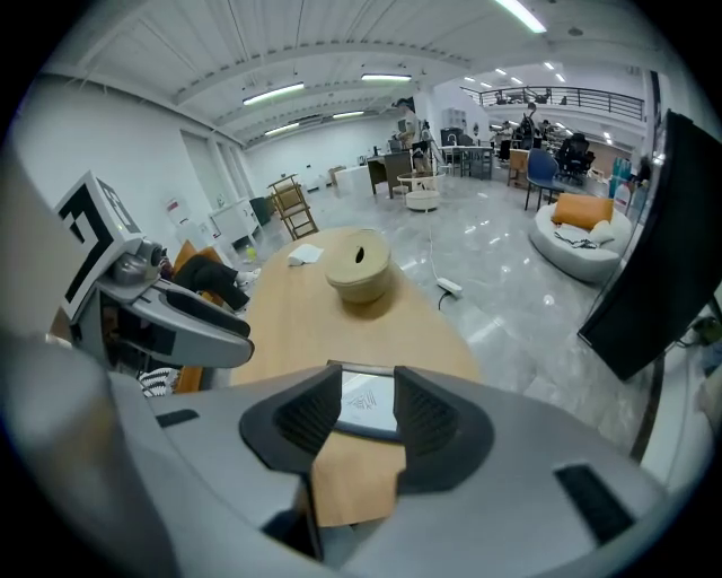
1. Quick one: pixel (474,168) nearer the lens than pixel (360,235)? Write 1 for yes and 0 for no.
0
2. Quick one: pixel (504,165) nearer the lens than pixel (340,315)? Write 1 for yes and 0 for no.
0
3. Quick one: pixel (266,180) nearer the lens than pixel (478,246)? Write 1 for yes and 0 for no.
0
